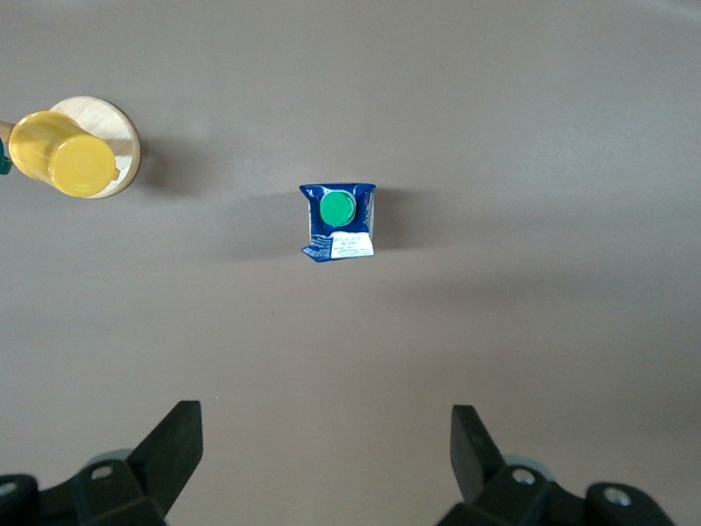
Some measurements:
**how far do the fingers have to go forward to get to the yellow cup
(in millimetres) Leave out the unit.**
255

**how far do the fingers have to go forward to get to the round green cap
(in millimetres) Leave out the unit.**
221

**What vertical jog, in the gripper's frame, puts the fingertips in line with the yellow cup, in millimetres?**
150 up

**Side offset from my fingertips to the yellow cup, in millimetres?**
273 left

